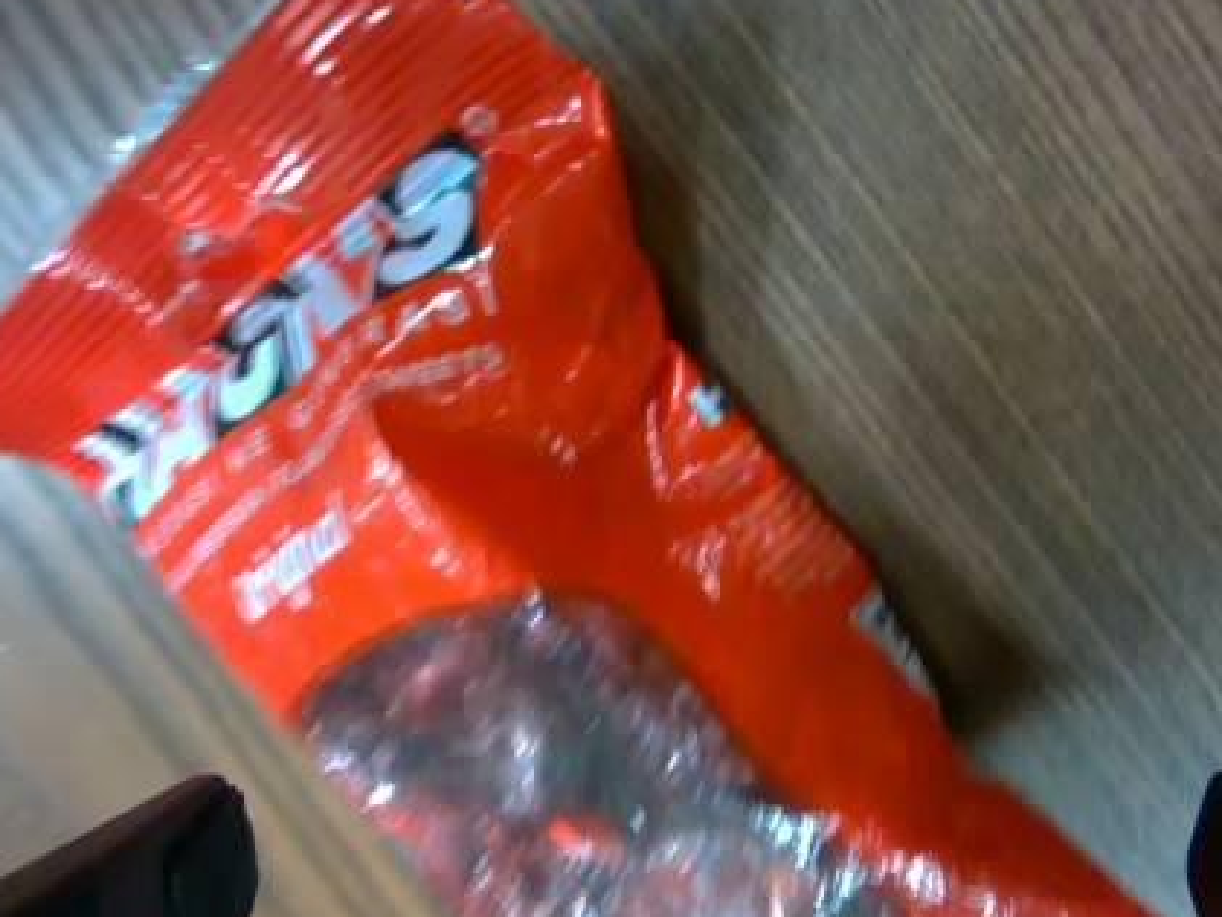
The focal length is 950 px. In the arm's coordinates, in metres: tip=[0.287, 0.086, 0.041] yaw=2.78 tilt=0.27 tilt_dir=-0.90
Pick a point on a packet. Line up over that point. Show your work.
Packet: at (503, 561)
Where the gripper would land: (755, 710)
Offset right in the image: about -0.030 m
Offset up in the image: about 0.018 m
Image right, in the arm's axes = (cos(yaw), sin(yaw)) = (cos(2.78), sin(2.78)) = (-0.935, 0.354)
Image up, in the arm's axes = (-sin(yaw), cos(yaw)) = (-0.354, -0.935)
Move = offset right * image right + offset up * image up = -0.030 * (-0.935, 0.354) + 0.018 * (-0.354, -0.935) = (0.022, -0.027) m
Target = tip + move = (0.287, 0.086) + (0.022, -0.027) = (0.309, 0.059) m
Length of the move = sqrt(0.022^2 + (-0.027)^2) = 0.035 m
Already lined up (within 0.02 m)? 0.035 >= 0.02, so no
